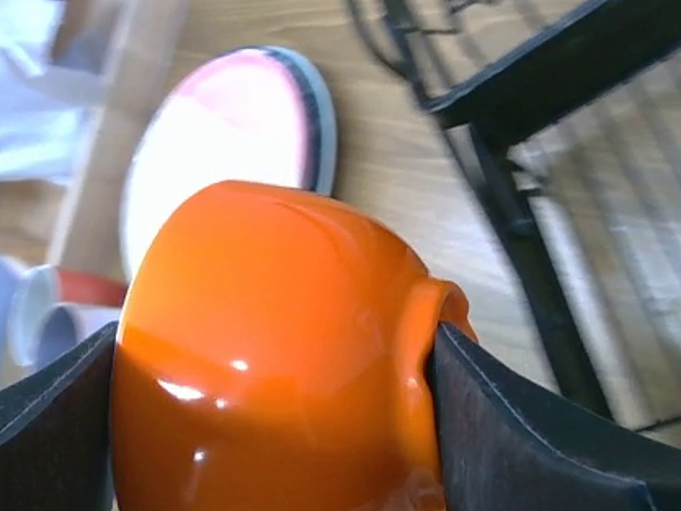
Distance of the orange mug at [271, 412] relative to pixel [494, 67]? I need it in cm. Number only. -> 16.0
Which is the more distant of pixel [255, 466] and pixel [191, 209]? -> pixel [191, 209]
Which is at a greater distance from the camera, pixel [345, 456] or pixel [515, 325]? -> pixel [515, 325]
